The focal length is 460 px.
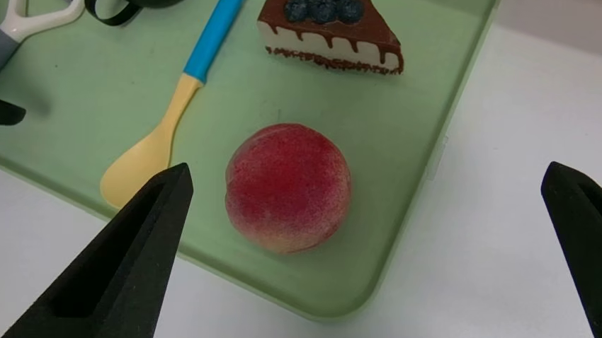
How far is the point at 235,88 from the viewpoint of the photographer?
331 mm

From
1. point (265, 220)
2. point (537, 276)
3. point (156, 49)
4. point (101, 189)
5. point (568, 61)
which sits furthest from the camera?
point (156, 49)

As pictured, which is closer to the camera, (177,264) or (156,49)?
(177,264)

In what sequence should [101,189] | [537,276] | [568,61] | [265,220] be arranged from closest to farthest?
[265,220] < [537,276] < [568,61] < [101,189]

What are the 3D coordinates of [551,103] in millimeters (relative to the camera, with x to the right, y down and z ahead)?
(160, -42, 287)

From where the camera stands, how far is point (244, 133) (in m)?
0.322

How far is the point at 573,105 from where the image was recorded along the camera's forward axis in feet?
0.931

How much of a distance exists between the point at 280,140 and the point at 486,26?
0.166m

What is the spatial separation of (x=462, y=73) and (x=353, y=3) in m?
0.087

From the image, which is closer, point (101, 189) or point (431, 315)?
point (431, 315)

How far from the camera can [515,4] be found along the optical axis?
1.009ft

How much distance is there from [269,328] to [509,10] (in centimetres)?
26.3

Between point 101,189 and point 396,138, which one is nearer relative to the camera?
point 396,138

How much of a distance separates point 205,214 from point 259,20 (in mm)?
130

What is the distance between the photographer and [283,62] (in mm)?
329

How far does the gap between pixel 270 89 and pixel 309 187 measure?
11.3cm

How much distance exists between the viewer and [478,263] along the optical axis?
0.272 m

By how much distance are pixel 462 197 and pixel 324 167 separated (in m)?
0.100

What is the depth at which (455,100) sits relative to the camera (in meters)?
0.295

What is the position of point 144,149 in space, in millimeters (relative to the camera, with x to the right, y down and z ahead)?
(-109, -13, 329)

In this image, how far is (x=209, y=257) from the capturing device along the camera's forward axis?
1.002 ft

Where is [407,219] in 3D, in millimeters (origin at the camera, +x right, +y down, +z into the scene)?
(67, 32, 282)

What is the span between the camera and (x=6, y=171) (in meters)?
0.350
